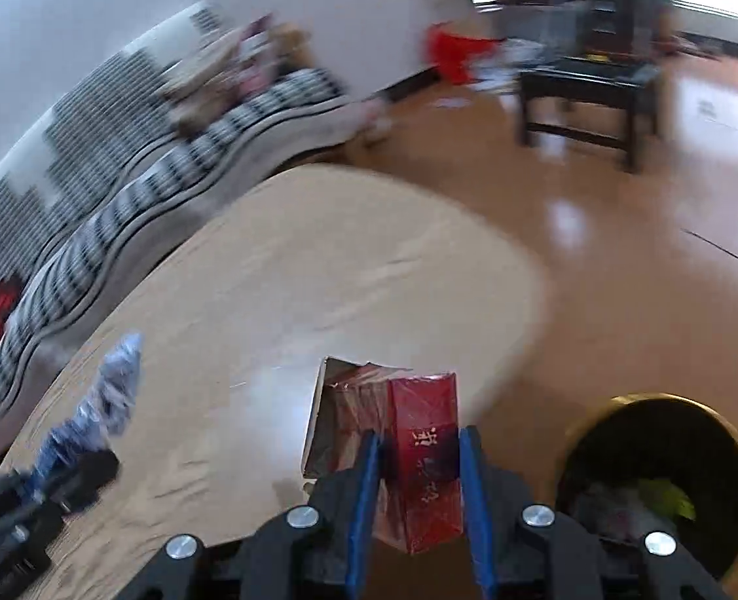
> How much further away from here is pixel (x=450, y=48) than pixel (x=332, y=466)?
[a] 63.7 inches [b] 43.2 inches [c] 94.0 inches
[a]
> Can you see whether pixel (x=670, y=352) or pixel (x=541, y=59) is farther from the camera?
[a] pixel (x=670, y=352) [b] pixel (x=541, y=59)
[b]
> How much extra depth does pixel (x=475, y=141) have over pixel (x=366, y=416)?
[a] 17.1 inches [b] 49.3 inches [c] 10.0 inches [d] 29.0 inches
[b]
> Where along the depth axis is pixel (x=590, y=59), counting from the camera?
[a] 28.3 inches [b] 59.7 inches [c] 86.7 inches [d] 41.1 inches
[d]
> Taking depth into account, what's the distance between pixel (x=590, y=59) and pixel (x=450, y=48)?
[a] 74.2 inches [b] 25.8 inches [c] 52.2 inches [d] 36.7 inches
[d]
